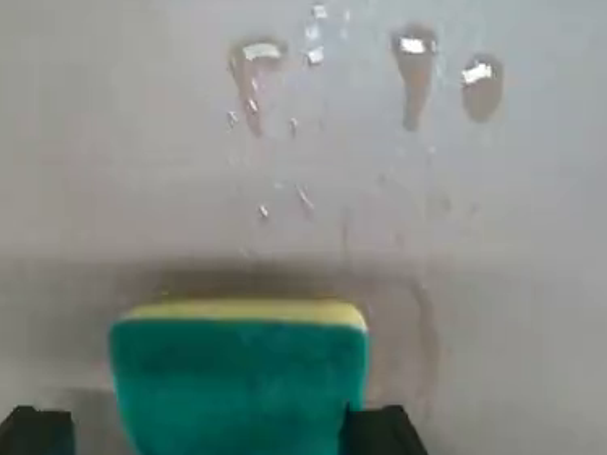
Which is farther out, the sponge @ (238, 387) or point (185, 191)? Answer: Point (185, 191)
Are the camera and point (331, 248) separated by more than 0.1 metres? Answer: Yes
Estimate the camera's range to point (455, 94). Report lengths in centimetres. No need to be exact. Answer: 18 centimetres
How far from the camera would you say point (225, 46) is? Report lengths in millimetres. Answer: 180 millimetres
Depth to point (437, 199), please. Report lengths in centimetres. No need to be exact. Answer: 18 centimetres
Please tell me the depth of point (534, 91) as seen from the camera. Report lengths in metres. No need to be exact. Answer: 0.18 metres
